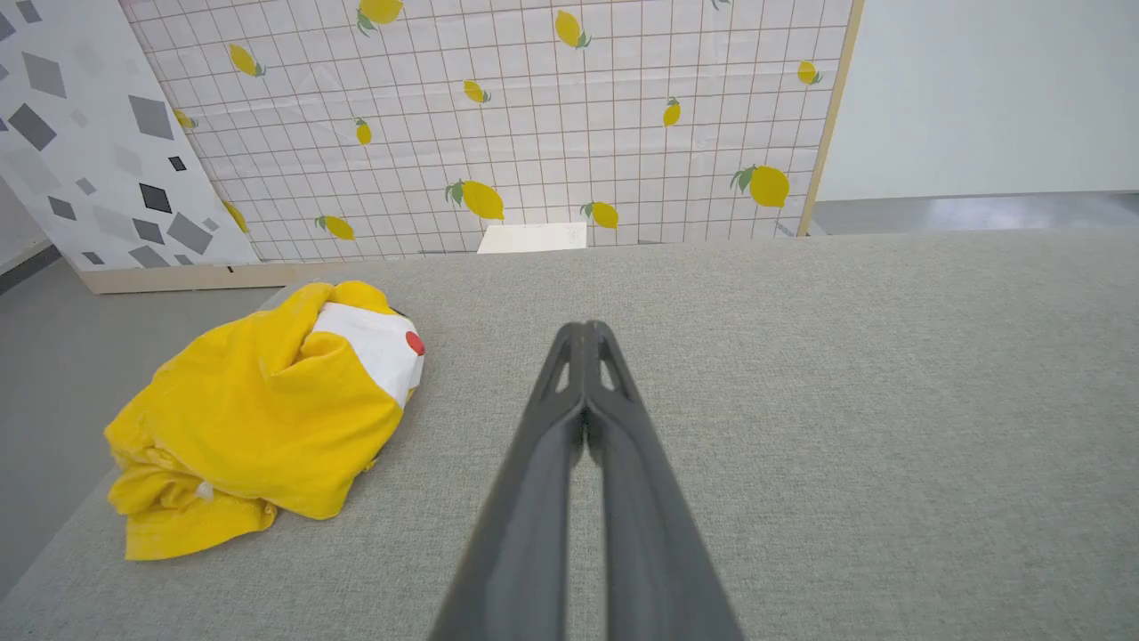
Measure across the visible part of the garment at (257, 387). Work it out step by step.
True size ≈ 11.4 cm
Endpoints: (240, 319), (289, 511)
Size in the image = sqrt((289 - 240)^2 + (511 - 319)^2) = 198 px
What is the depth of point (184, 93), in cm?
79.7
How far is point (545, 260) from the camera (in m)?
0.424
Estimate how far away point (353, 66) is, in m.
0.765
